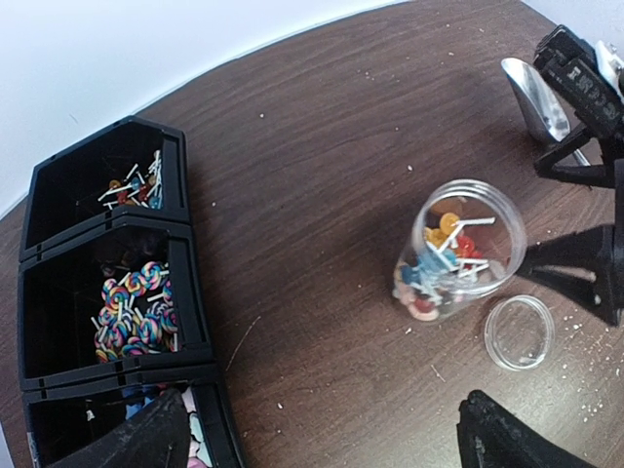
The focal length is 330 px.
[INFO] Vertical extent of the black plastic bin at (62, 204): 81mm
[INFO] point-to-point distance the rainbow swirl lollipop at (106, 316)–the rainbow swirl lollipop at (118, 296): 24mm
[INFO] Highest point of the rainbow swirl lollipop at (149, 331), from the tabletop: 33mm
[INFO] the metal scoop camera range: 297mm
